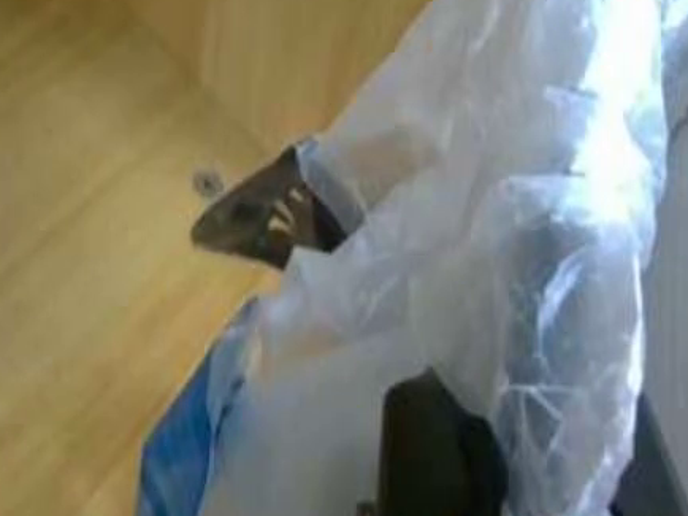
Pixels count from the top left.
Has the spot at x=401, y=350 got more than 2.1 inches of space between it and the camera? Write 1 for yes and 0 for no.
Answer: 1
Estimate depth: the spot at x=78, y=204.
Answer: It's 14.9 inches away.
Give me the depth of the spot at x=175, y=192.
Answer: Close to 15.7 inches.
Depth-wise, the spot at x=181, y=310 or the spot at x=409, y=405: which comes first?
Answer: The spot at x=409, y=405 is closer.
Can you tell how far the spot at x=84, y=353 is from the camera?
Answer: It's 13.6 inches away.
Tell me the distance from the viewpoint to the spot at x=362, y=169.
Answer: About 6.4 inches.
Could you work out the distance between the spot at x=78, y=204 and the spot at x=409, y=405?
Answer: I'd say 11.5 inches.
